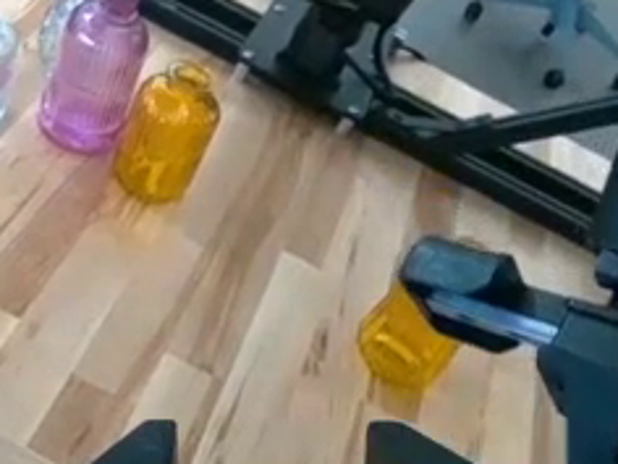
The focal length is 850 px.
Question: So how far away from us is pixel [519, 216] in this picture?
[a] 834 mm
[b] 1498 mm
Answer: [a]

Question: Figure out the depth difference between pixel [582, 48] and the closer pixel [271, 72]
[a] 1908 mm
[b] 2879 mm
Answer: [b]

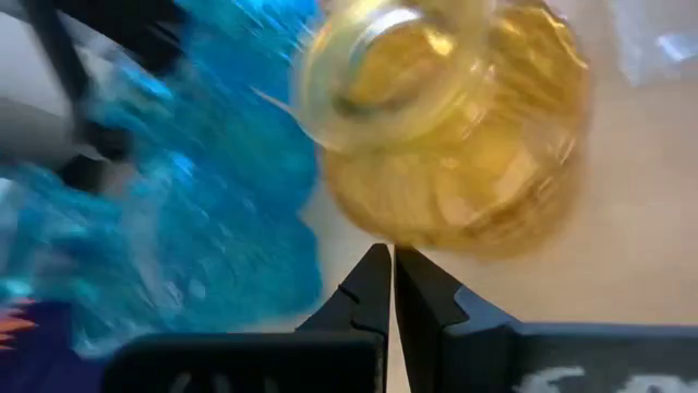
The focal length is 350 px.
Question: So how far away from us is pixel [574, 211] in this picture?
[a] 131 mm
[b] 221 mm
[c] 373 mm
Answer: [a]

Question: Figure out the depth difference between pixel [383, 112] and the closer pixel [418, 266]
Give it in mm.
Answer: 27 mm

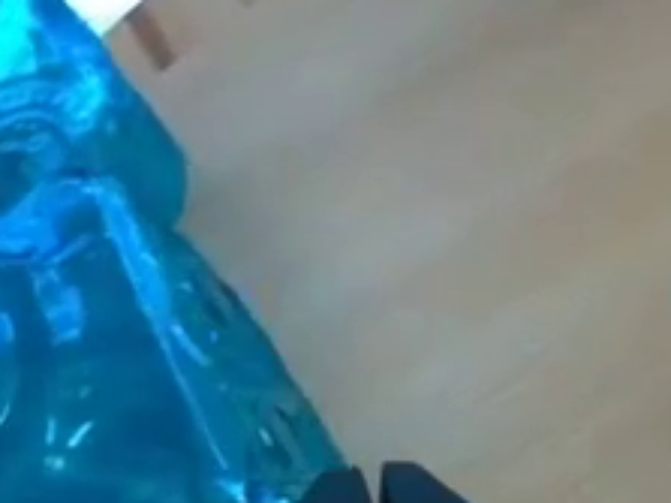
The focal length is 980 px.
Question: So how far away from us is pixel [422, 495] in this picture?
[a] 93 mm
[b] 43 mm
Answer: [a]

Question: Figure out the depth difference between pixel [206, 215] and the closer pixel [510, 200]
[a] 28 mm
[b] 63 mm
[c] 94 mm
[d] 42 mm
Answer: [d]

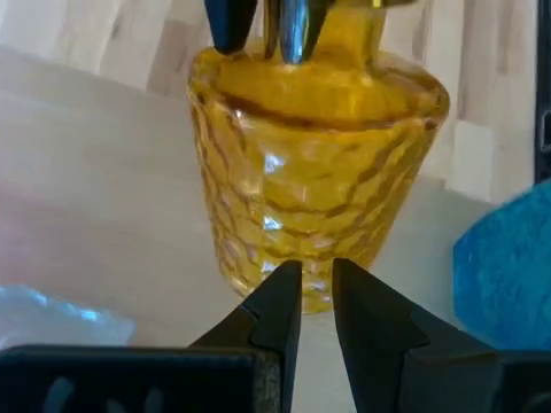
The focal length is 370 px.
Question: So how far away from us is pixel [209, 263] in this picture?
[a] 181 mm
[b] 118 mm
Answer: [a]

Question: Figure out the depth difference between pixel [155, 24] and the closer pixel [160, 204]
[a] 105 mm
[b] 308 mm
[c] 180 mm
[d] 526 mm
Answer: [c]

